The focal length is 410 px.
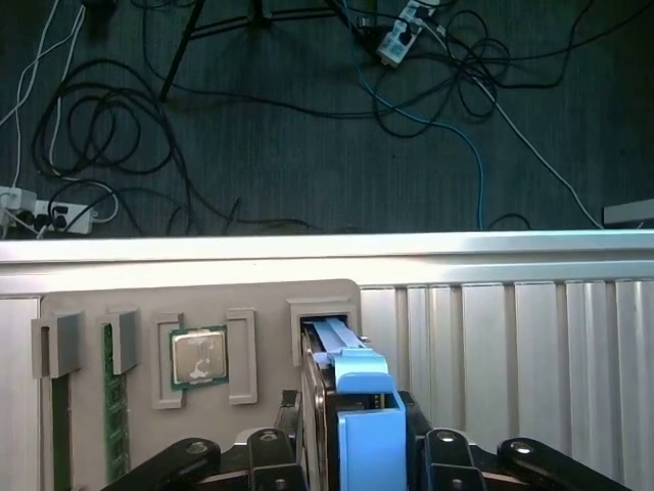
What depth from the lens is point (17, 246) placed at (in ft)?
0.875

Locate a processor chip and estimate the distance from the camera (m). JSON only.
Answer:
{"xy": [199, 356], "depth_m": 0.257}

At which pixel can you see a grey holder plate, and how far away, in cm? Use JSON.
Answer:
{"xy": [205, 301], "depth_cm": 26.7}

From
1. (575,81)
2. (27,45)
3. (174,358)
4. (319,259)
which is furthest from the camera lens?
(575,81)

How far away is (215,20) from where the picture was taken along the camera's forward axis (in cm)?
110.9

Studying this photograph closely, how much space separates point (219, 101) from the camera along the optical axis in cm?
111.0

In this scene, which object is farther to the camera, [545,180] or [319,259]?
[545,180]

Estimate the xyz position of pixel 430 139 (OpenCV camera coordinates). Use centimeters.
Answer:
(29.7, -31.9, 115.7)

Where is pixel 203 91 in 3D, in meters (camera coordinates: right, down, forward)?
(-0.340, -0.439, 1.108)

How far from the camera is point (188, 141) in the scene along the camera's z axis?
1.101 meters

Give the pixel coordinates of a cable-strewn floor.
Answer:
(308,123)

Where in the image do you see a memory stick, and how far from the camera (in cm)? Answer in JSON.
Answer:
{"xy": [115, 410], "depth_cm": 24.5}

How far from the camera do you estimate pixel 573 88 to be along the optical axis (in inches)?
46.98

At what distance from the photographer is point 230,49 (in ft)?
3.667

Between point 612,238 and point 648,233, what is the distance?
0.094 ft

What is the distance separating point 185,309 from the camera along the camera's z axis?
0.265m

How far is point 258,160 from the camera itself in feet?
3.648

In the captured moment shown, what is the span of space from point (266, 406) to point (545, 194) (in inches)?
46.02

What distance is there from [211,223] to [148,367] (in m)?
0.868

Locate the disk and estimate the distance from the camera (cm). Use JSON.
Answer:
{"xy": [353, 353], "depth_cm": 14.1}

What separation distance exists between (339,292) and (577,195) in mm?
1189
